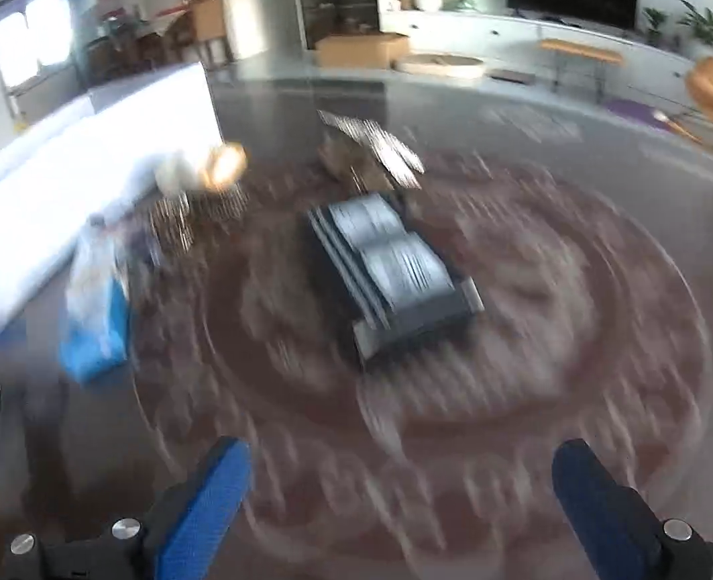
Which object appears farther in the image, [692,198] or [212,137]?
[212,137]

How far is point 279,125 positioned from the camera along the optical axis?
46.6cm

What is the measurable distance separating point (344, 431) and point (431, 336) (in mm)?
57

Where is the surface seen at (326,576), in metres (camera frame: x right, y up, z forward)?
(-0.013, -0.105, 0.128)

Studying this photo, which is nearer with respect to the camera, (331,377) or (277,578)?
(277,578)

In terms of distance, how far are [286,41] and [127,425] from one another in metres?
4.21

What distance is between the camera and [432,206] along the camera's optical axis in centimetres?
28.8

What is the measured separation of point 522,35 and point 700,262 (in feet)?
8.47

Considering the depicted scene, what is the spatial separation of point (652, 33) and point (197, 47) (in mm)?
3826

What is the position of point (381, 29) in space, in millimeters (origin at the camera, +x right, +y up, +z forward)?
(141, 1903, 2610)

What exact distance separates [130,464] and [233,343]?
8.5cm

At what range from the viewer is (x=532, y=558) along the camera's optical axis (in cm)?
12.0

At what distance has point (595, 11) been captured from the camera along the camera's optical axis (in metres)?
1.85

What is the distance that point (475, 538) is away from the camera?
0.13 m

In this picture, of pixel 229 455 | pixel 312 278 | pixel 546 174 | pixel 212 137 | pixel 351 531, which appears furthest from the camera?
pixel 212 137

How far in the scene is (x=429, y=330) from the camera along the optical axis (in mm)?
180

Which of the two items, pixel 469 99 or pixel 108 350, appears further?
pixel 469 99

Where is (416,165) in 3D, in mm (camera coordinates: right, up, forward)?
(47, 102, 327)

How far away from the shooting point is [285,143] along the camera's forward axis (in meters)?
0.41

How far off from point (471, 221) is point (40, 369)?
320 mm

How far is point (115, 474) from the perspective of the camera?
167 mm

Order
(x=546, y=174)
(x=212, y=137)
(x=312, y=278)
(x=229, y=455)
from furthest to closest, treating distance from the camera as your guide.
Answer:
(x=212, y=137) > (x=546, y=174) > (x=312, y=278) > (x=229, y=455)

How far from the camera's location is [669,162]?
336mm
